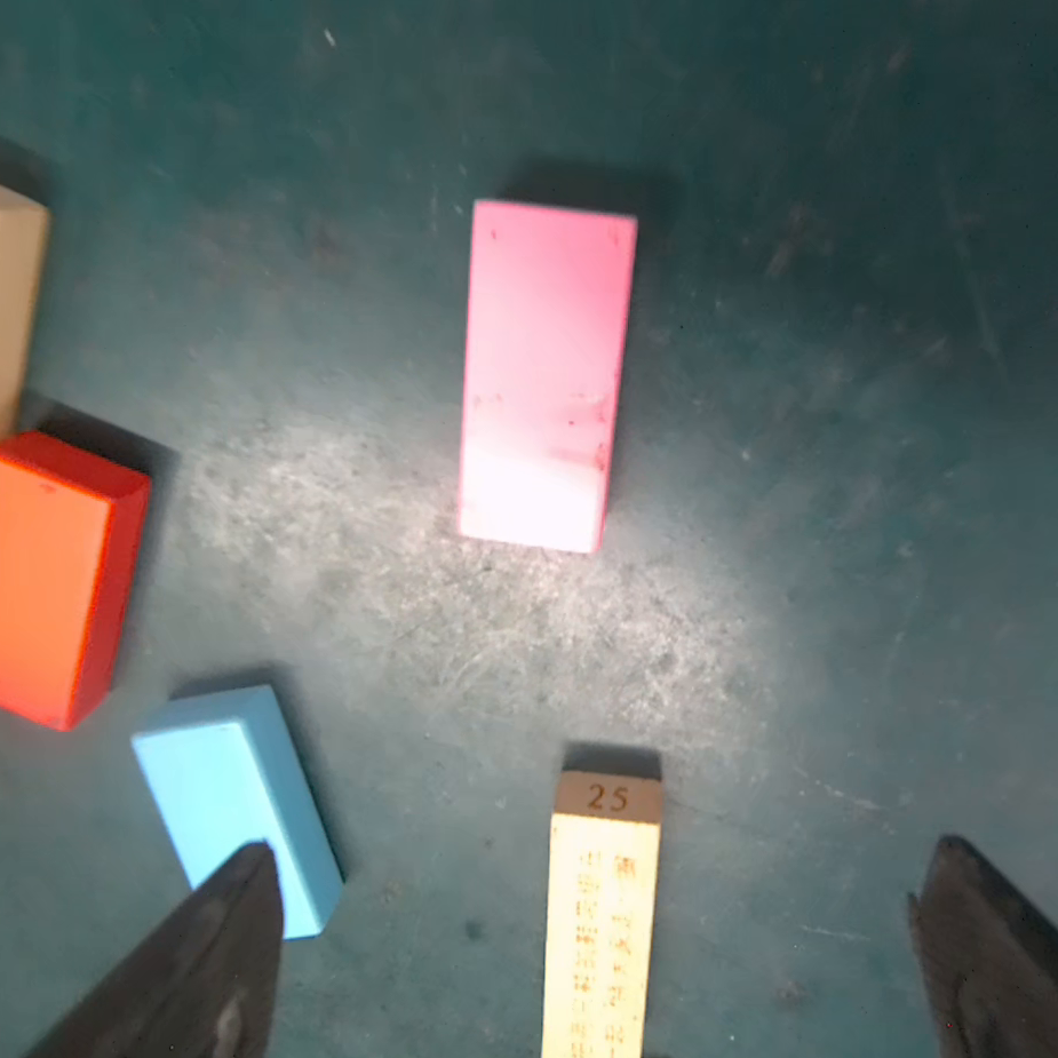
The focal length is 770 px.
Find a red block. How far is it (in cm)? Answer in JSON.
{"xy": [61, 507], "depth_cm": 16.1}
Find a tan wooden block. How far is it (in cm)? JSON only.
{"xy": [603, 878], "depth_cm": 17.6}
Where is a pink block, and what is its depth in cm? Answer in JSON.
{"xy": [549, 259], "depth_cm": 13.7}
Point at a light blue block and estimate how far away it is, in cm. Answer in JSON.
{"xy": [214, 745], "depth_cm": 17.7}
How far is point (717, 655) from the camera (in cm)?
17.4
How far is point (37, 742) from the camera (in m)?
0.198
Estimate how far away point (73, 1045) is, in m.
0.071
